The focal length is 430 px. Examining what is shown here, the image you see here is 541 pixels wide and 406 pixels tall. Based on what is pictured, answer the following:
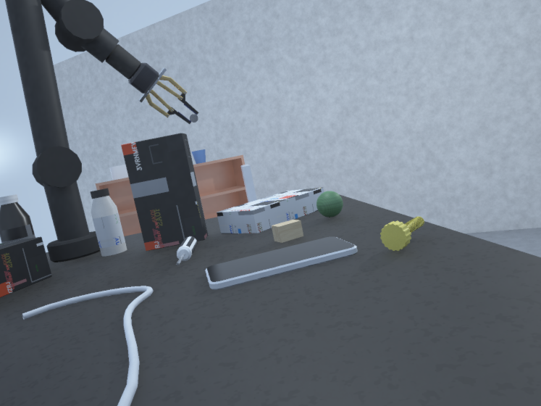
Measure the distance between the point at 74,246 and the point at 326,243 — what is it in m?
0.512

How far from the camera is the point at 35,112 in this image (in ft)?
2.539

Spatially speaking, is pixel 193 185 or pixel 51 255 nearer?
pixel 193 185

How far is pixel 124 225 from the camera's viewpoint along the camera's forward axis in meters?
2.673

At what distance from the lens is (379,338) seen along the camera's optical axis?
10.20 inches

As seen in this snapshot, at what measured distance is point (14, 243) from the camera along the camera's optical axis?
2.080 feet

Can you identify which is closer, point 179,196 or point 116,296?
point 116,296

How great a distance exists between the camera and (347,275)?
39.0 cm

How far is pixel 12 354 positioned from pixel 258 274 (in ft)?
0.722

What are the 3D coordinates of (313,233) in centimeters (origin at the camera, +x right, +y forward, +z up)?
(6.0, 59.8, -4.3)

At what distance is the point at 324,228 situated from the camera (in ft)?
2.024

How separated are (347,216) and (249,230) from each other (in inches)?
6.21

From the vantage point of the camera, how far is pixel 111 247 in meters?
0.752

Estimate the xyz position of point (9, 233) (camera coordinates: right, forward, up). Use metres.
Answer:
(-0.434, 0.721, -0.051)

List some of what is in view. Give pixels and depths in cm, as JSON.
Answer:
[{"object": "bolt", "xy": [400, 233], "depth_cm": 42.8}, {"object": "ball", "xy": [329, 204], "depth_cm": 67.6}, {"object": "block", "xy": [287, 230], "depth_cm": 58.4}, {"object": "screwdriver", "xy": [186, 249], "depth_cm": 57.9}]

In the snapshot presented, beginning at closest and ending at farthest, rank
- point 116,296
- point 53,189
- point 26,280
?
point 116,296, point 26,280, point 53,189

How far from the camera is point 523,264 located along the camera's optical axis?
0.330m

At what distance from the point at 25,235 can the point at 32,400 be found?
53.9cm
